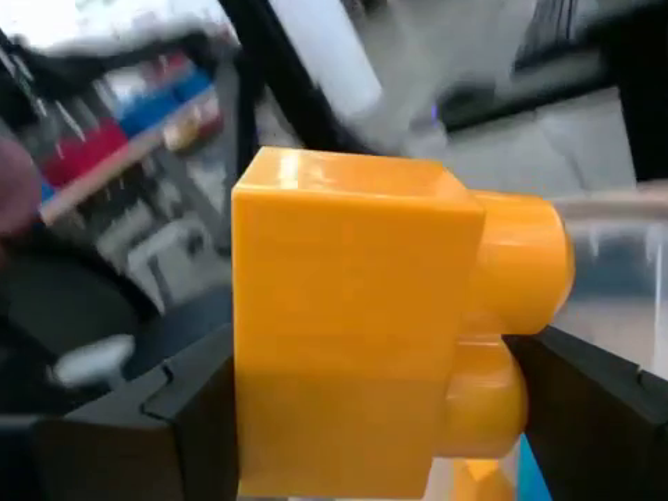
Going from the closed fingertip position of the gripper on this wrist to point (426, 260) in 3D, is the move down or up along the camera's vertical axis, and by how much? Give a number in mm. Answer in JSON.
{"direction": "up", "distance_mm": 17}

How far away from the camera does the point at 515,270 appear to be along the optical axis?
0.264ft

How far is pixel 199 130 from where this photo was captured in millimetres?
3392

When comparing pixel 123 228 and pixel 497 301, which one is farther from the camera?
pixel 123 228

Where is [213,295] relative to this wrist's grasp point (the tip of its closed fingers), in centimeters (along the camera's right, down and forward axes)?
(-43.9, 14.2, 150.8)

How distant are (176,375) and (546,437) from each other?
0.068 metres

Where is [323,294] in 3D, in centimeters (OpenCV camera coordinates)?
(-0.2, 0.7, 7.3)

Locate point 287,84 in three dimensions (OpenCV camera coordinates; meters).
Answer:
(-0.045, -0.161, 0.439)

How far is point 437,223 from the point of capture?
0.068 m

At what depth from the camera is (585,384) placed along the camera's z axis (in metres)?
0.073

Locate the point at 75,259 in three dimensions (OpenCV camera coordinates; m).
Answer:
(-0.887, 0.031, 1.565)

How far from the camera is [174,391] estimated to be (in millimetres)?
67

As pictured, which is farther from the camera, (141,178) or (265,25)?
(141,178)

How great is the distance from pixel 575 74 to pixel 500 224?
0.804m

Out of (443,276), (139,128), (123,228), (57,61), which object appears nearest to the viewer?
(443,276)

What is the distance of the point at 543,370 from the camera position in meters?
0.085

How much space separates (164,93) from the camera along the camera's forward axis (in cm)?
293.0

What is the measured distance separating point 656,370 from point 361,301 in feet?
1.303

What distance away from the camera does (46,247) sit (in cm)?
148.7

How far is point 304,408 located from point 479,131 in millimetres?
835

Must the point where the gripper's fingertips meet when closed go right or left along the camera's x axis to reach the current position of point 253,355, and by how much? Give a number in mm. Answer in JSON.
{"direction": "left", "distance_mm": 26}

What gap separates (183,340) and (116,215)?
222.4 cm

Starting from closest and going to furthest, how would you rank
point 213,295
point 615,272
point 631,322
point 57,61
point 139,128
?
point 631,322, point 615,272, point 57,61, point 213,295, point 139,128

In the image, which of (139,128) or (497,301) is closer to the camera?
(497,301)

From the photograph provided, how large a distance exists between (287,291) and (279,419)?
2.6 centimetres

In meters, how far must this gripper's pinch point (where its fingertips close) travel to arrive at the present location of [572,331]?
0.393

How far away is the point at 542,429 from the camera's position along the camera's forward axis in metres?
0.086
